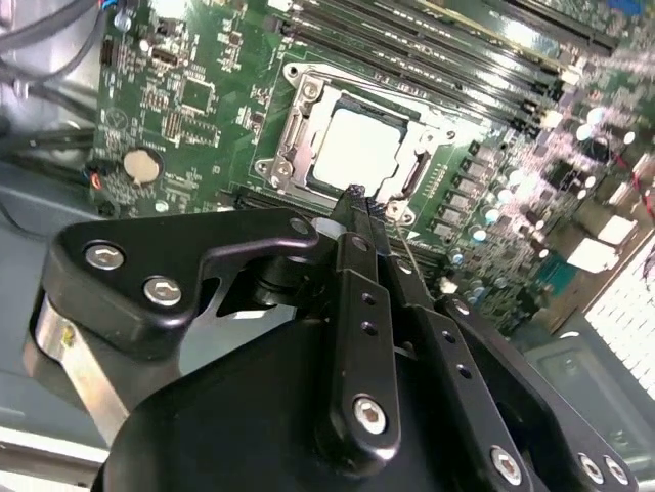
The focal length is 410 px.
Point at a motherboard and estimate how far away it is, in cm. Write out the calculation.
Position in the image: (492, 120)
Opposite edges: (90, 166), (647, 166)
Span in pixels = 647 - 90 = 557 px
True span ≈ 30.8 cm
Distance = focal length × true span / span in pixels = 410 × 30.8 / 557 = 22.7 cm
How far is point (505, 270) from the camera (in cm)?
27.4
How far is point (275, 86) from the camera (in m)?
0.217
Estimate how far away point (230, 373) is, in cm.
6.7
